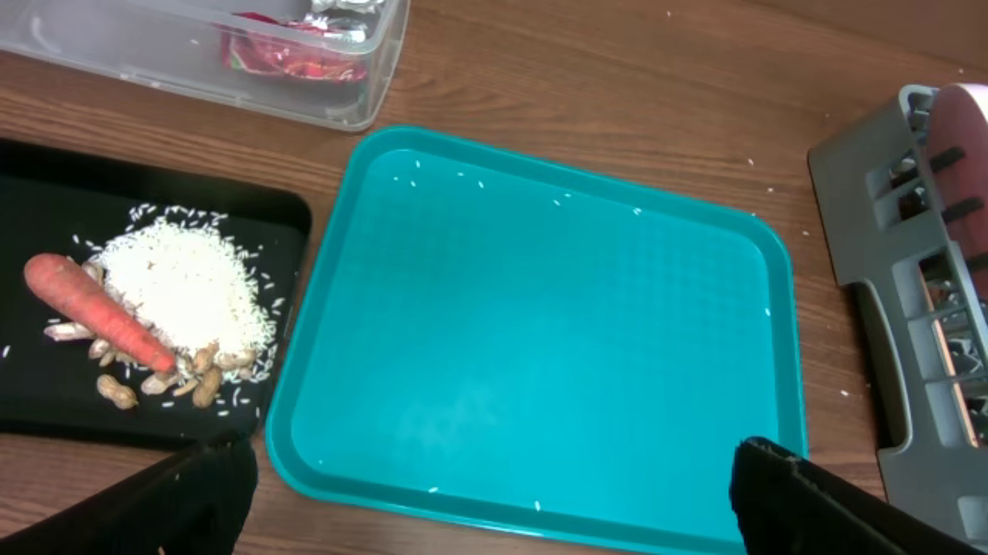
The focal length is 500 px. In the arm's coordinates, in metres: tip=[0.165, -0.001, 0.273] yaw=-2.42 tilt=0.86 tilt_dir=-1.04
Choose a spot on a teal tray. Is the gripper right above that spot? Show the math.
Teal tray: at (544, 361)
Where the gripper would land: (406, 473)
Error right in the picture ≈ 0.102 m
Error up in the picture ≈ 0.084 m
Picture right, in the arm's axes = (cos(yaw), sin(yaw)) = (cos(-2.42), sin(-2.42)) = (-0.751, -0.661)
Picture up, in the arm's axes = (-sin(yaw), cos(yaw)) = (0.661, -0.751)
Move = error right * picture right + error up * picture up = 0.102 * (-0.751, -0.661) + 0.084 * (0.661, -0.751) = (-0.021, -0.131) m
Goal = tip + move = (0.165, -0.001) + (-0.021, -0.131) = (0.144, -0.132) m
Distance to move = sqrt((-0.021)^2 + (-0.131)^2) = 0.133 m
Lined up (within 0.02 m)? 0.133 >= 0.02, so no
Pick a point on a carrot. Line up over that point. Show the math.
Carrot: at (70, 292)
Where the gripper would land: (406, 473)
Error right in the picture ≈ -0.221 m
Error up in the picture ≈ 0.104 m
Picture right, in the arm's axes = (cos(yaw), sin(yaw)) = (cos(-2.42), sin(-2.42)) = (-0.751, -0.661)
Picture up, in the arm's axes = (-sin(yaw), cos(yaw)) = (0.661, -0.751)
Move = error right * picture right + error up * picture up = -0.221 * (-0.751, -0.661) + 0.104 * (0.661, -0.751) = (0.235, 0.068) m
Goal = tip + move = (0.165, -0.001) + (0.235, 0.068) = (0.400, 0.067) m
Distance to move = sqrt(0.235^2 + 0.068^2) = 0.245 m
Lined up before the move (within 0.02 m)? 0.245 >= 0.02, so no
